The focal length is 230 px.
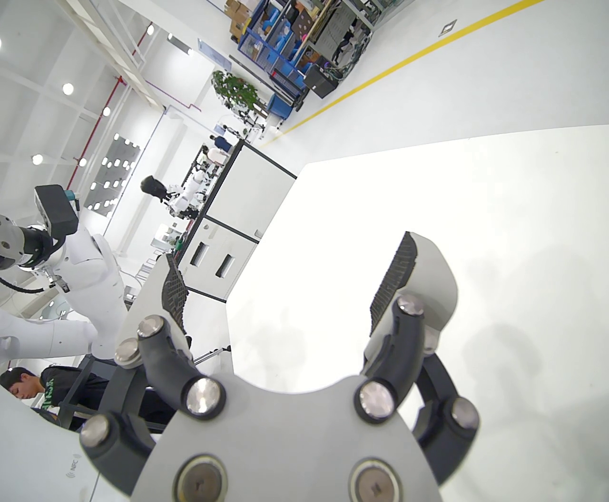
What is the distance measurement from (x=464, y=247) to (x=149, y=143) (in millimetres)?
6377

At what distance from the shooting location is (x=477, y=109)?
41.70 inches

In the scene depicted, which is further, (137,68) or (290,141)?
(137,68)

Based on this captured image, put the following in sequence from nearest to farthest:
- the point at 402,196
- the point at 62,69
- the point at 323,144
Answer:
the point at 402,196 < the point at 323,144 < the point at 62,69

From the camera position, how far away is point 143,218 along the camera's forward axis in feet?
17.192

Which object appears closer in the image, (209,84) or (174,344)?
(174,344)

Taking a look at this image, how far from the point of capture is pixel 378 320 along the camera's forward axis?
0.088 m

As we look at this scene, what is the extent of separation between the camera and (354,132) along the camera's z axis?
2.063m

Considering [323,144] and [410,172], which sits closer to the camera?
[410,172]

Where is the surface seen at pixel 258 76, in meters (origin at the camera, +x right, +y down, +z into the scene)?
(-0.639, -3.008, 3.983)

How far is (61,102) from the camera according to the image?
3.799 meters

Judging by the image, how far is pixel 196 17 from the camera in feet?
12.389

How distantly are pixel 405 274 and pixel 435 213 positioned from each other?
248mm

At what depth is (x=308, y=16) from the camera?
3056mm

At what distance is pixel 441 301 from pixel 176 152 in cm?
628.2

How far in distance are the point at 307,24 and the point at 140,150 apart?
4.368m

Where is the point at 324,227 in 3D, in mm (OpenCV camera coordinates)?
(66, -34, 507)

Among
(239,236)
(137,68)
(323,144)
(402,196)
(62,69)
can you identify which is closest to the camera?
(402,196)

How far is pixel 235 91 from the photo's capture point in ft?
13.337

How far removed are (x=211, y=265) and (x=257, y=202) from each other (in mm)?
360

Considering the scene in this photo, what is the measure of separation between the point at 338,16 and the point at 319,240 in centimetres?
386.0

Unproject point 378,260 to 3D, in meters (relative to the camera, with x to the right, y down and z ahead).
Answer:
(0.123, 0.025, 0.335)

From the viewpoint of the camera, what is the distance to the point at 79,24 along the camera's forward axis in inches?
123.83
